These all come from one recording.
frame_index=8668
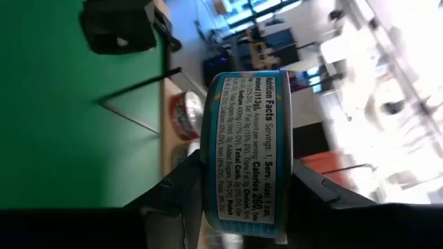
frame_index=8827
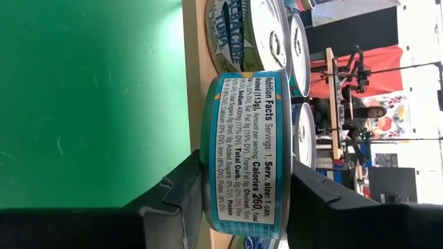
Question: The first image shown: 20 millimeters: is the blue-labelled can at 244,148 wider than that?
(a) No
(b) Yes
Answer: b

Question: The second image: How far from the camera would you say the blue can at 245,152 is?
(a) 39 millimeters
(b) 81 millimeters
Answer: b

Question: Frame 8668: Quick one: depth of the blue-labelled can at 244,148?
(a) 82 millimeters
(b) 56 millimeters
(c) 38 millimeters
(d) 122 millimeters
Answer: a

